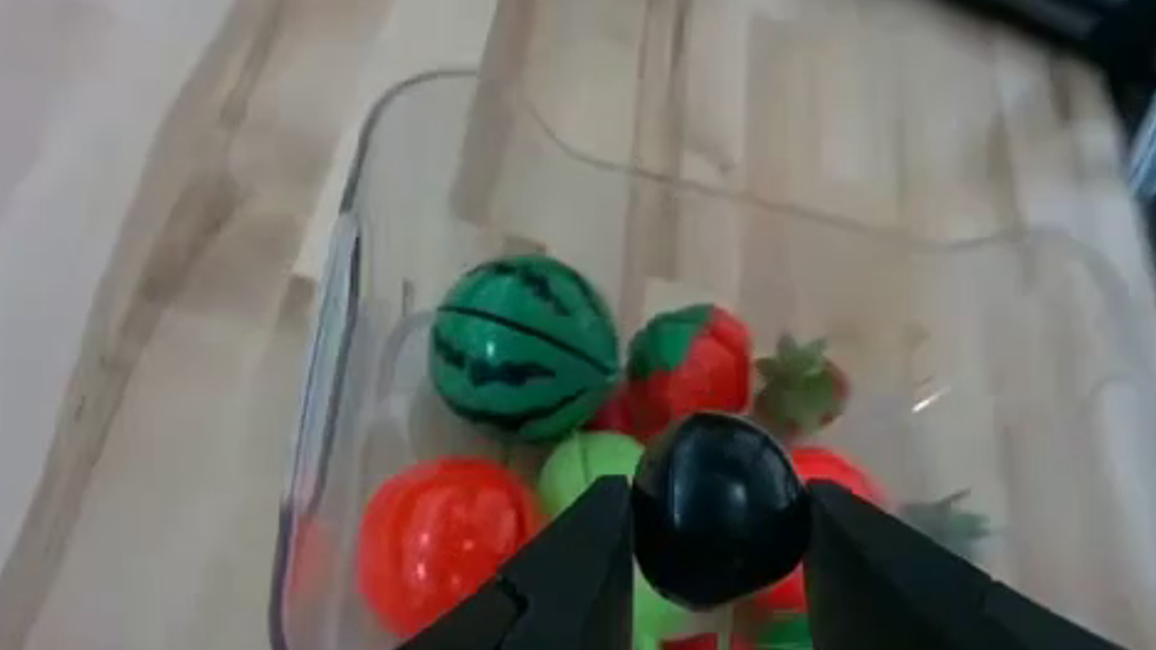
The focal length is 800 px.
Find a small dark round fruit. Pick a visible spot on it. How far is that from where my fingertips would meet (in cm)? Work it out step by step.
Where the fingertips would meet: at (716, 513), depth ~ 11.0 cm
Small dark round fruit: at (715, 507), depth ~ 9.4 cm
Ahead = object depth - fingertip depth = 9.4 - 11.0 = -1.6 cm
Right of the fingertips ~ -0.2 cm
Down from the fingertips ~ -0.3 cm
Straight-line distance = sqrt(ahead**2 + right**2 + down**2) = sqrt((-1.6)**2 + (-0.2)**2 + (-0.3)**2) = 1.6 cm
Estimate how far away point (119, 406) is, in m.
0.244
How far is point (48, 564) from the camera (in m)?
0.221
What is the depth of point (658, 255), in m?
0.346
